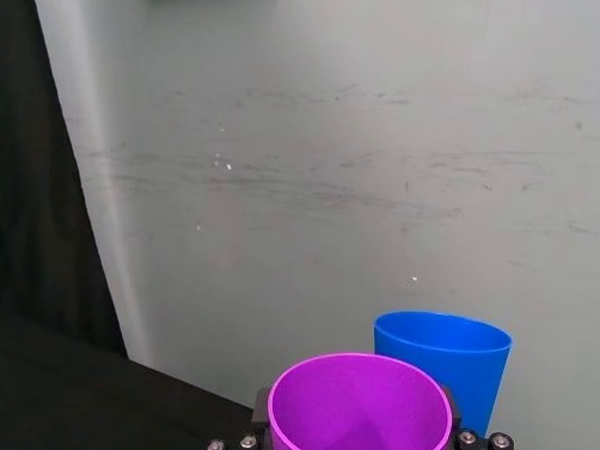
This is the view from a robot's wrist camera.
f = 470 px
Give me the range from the camera to the purple tumbler near column 359, row 421.
[1] 10.0 cm
[2] 6.2 cm
[3] 16.2 cm
[4] 3.8 cm
3
Depth to the spot at pixel column 91, row 216, please.
[1] 412.0 cm
[2] 253.0 cm
[3] 155.4 cm
[4] 95.5 cm
4
What's the z-distance of the spot at pixel column 54, row 107 from the camera?
[1] 347.2 cm
[2] 40.3 cm
[3] 169.3 cm
[4] 82.6 cm
4
Now find how far the purple tumbler near column 359, row 421 is from the spot at pixel column 227, row 12.
[1] 67.3 cm
[2] 144.6 cm
1
